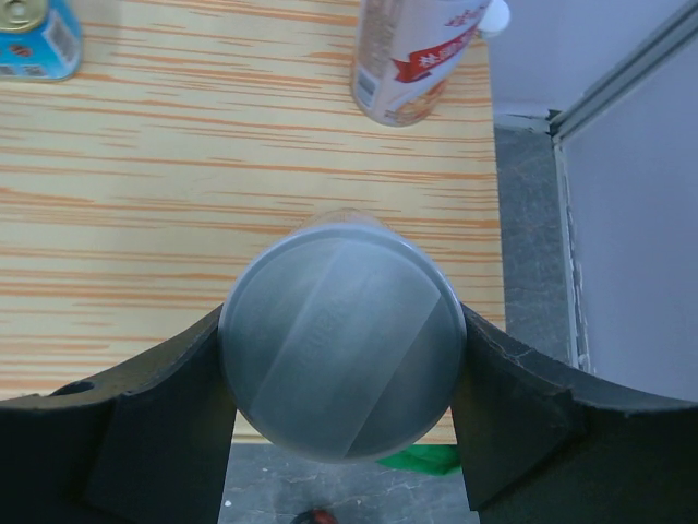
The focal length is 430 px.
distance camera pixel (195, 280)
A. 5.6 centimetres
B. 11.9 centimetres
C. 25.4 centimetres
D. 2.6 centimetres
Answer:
C. 25.4 centimetres
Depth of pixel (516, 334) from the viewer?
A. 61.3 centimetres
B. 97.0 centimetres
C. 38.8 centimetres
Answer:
A. 61.3 centimetres
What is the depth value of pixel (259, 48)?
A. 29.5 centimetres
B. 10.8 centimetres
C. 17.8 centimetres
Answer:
A. 29.5 centimetres
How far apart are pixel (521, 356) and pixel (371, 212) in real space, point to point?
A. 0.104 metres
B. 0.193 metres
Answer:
B. 0.193 metres
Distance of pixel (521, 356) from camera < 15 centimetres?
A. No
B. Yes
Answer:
B. Yes
